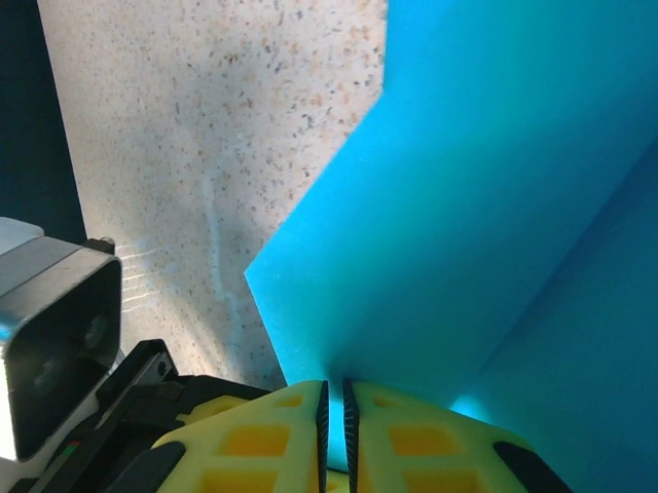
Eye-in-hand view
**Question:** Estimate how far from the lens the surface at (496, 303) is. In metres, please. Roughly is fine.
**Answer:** 0.07 metres.

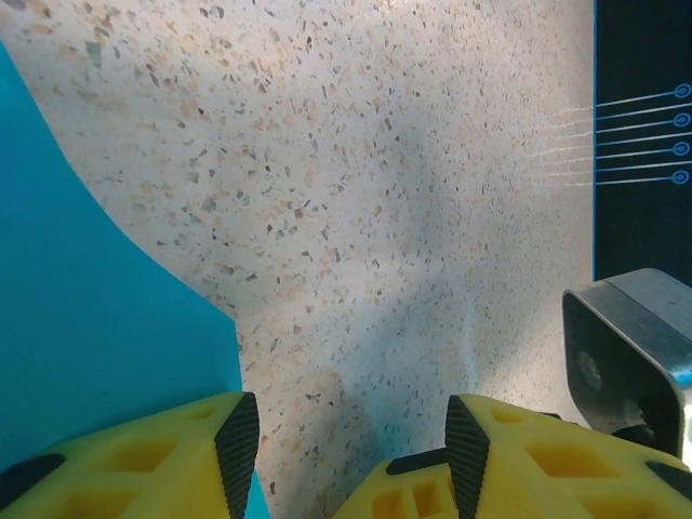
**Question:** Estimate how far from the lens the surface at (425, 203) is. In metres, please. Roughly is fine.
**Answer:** 0.18 metres.

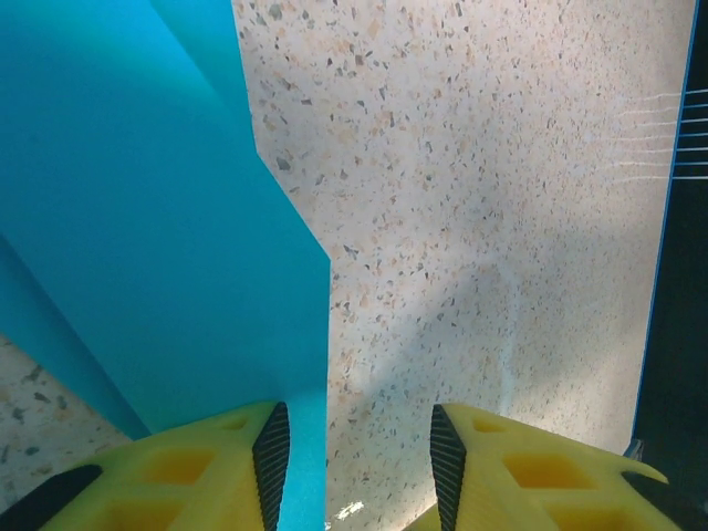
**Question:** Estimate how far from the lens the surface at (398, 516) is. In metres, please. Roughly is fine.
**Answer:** 0.17 metres.

